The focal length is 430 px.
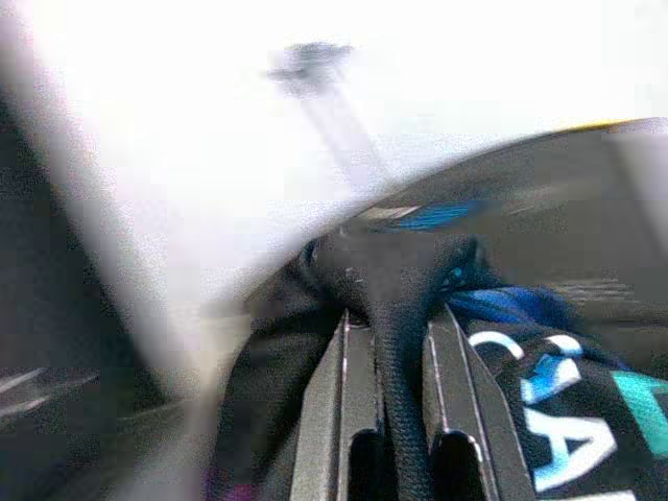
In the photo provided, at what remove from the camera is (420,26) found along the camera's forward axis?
0.473 metres

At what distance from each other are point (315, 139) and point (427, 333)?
16.65 inches

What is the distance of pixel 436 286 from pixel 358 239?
0.028m

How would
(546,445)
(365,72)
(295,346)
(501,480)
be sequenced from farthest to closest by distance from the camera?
(365,72) → (295,346) → (546,445) → (501,480)

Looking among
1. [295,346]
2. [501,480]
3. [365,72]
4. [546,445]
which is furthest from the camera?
[365,72]

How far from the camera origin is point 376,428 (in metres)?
0.067

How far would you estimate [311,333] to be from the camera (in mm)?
106

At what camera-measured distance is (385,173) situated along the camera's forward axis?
477mm

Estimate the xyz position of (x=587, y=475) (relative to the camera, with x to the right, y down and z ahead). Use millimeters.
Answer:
(49, 44, 83)

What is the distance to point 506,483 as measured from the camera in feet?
0.200

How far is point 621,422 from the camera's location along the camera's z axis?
0.088 m

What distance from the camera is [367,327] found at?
0.281 ft

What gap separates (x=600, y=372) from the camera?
0.312 feet

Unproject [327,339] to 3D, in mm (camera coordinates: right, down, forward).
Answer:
(-2, 22, 103)

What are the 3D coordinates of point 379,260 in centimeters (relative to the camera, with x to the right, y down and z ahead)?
(1.0, 0.3, 10.3)

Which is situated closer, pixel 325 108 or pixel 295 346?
pixel 295 346

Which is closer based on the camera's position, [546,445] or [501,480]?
[501,480]

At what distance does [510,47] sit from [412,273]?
1.555ft

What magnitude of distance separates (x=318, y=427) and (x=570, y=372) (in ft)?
0.201

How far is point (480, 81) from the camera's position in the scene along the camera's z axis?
18.57 inches

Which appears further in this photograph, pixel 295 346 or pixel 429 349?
pixel 295 346

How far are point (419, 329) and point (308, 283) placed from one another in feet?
0.133
